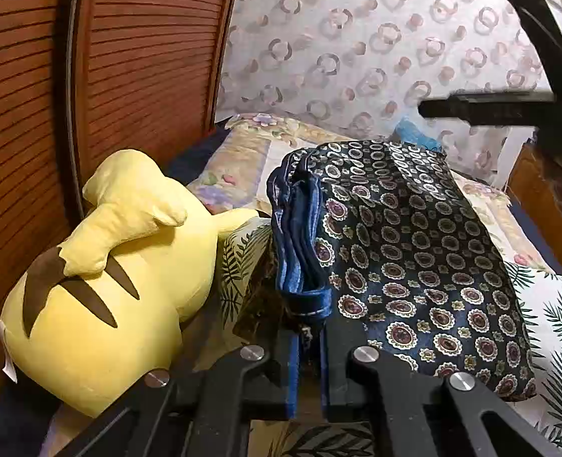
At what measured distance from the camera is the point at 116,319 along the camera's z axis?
276 mm

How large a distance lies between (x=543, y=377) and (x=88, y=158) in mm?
706

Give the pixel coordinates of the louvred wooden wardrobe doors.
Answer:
(19, 106)

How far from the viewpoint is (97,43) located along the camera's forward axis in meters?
0.390

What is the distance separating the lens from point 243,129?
1.089 meters

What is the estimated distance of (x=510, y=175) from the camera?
6.097ft

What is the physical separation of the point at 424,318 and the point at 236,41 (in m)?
2.016

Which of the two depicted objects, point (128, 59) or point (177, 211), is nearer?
point (177, 211)

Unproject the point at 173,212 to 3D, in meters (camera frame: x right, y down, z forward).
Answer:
(-0.130, -0.018, 0.360)

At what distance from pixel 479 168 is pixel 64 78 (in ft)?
7.514

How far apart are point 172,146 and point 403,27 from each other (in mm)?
1564

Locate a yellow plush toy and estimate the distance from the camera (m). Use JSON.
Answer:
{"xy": [119, 271], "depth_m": 0.313}

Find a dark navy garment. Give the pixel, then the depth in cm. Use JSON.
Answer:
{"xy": [412, 260], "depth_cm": 16.9}

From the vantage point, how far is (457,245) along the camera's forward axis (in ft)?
0.602

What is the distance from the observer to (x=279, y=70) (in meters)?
1.758

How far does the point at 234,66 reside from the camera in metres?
1.787

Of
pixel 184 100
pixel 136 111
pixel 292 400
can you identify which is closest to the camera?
pixel 292 400

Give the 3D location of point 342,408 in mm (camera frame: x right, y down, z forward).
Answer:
(14, 44, 65)

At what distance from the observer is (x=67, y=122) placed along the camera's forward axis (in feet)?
1.321
